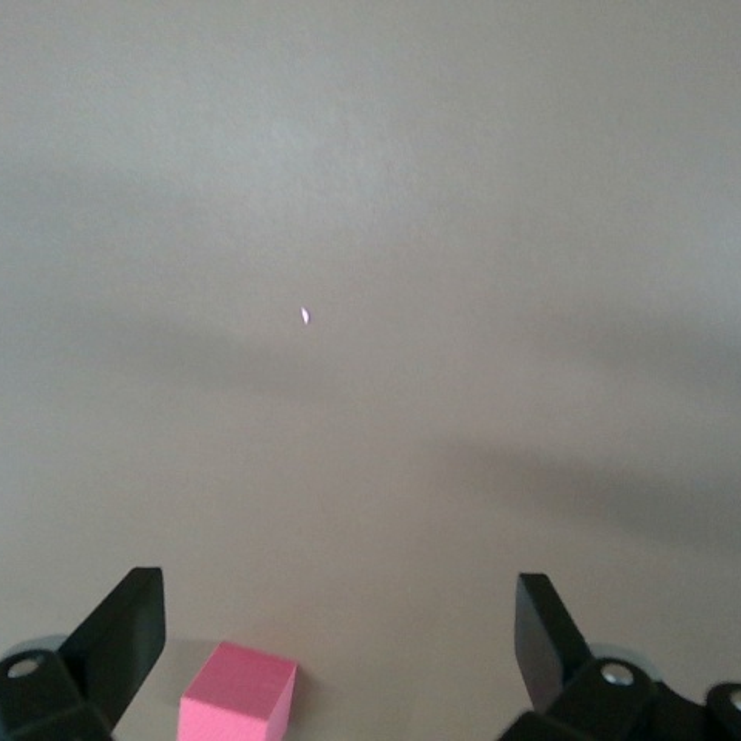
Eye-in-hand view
Operator question: is the small matte pink foam cube on the right of the gripper?
Nope
How far does the TCP still need to travel forward to reach the level of the small matte pink foam cube? (Unit: cm)
~21.5 cm
Using the camera on the wrist, should the hand be nudged up or down to point right at the small matte pink foam cube?
Down
